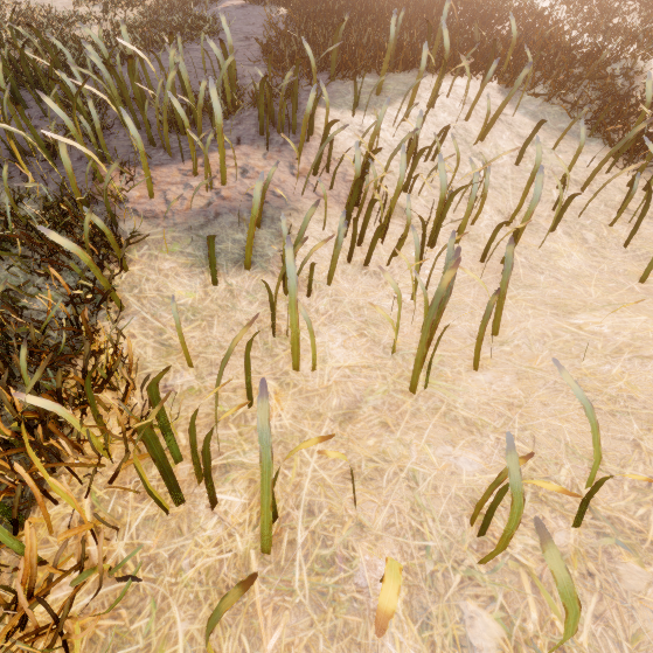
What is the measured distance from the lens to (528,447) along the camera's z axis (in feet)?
7.88

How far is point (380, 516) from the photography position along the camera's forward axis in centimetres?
204

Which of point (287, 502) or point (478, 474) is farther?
point (478, 474)

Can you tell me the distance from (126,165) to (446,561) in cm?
511

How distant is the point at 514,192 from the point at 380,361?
3.97 metres

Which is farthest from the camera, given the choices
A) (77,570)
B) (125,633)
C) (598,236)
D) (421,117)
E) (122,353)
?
(598,236)

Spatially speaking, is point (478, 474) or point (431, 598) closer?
point (431, 598)

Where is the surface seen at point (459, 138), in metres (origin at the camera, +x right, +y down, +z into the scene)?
(2.11, -3.01, 6.03)

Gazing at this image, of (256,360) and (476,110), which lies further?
(476,110)

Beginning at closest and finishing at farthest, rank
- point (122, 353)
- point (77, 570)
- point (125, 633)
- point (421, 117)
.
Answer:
point (125, 633) < point (77, 570) < point (122, 353) < point (421, 117)

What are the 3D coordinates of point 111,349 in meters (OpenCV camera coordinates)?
(-1.86, 0.20, 3.15)

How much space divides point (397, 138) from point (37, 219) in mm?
4974

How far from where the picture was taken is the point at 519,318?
12.1ft

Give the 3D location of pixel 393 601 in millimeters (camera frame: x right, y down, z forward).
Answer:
(184, 771, 1072)

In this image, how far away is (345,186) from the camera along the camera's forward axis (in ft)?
16.9

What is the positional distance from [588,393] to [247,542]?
250 cm

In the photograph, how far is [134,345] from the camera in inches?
126

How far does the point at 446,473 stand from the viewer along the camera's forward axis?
7.43 ft

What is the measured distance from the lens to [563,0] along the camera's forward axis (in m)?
10.2

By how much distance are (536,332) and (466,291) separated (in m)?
0.88

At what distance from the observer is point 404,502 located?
2.11m

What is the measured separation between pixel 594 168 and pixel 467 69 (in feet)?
8.04

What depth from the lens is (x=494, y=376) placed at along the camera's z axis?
3037mm
